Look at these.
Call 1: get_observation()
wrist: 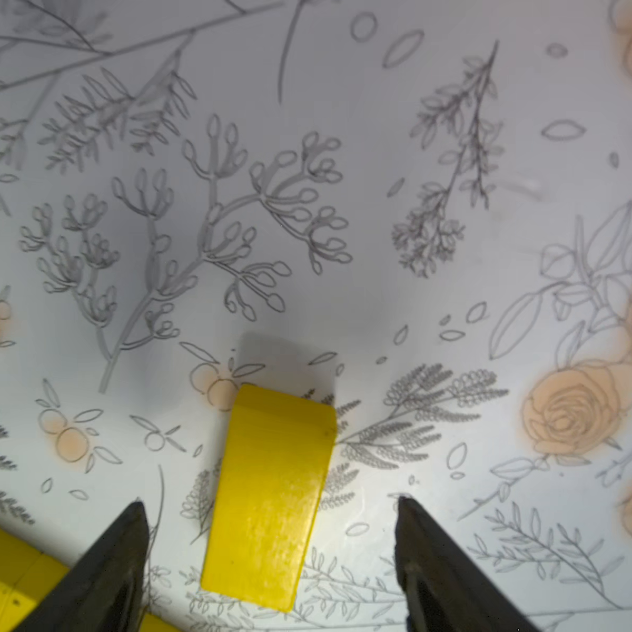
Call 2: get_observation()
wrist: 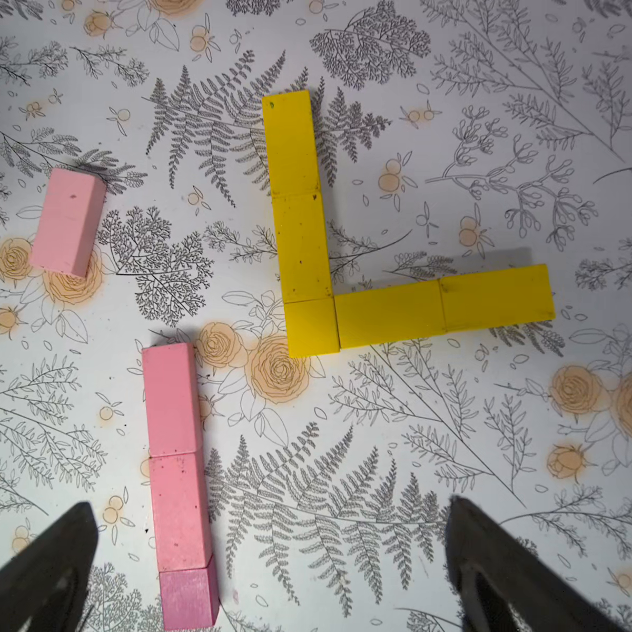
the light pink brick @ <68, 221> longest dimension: 6.2 centimetres
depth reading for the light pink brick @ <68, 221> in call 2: 22.5 centimetres
